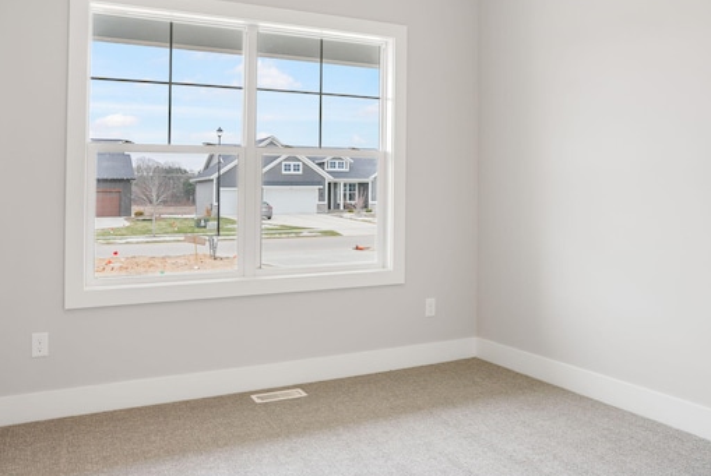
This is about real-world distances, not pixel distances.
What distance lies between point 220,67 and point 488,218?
211cm

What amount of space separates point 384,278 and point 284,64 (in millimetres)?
1548

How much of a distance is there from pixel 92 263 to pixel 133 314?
0.36 meters

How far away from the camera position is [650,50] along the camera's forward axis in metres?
3.17

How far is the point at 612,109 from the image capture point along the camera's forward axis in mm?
3410

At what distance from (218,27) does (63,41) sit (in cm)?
88

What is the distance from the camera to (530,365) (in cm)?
402

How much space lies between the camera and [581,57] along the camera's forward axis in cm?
359

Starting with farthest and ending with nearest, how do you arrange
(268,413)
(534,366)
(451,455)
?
(534,366) > (268,413) > (451,455)

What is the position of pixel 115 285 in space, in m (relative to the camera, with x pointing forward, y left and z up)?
(3.47, 1.35, -0.26)

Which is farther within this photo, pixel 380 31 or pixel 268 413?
pixel 380 31

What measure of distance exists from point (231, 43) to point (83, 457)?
2.39 meters

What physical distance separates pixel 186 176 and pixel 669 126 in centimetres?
269

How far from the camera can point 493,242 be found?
14.2 ft

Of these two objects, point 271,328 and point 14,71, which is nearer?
point 14,71

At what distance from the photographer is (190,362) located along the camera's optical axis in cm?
359

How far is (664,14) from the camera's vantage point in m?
3.09

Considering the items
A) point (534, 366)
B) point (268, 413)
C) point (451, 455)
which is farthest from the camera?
point (534, 366)

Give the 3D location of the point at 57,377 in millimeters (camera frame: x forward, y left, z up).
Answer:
(3277, 1565, -733)

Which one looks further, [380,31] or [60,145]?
[380,31]

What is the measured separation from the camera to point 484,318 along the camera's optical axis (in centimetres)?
445

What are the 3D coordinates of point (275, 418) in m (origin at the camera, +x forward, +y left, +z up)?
(3.27, 0.42, -0.95)

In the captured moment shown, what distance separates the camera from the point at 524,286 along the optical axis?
4.09 metres
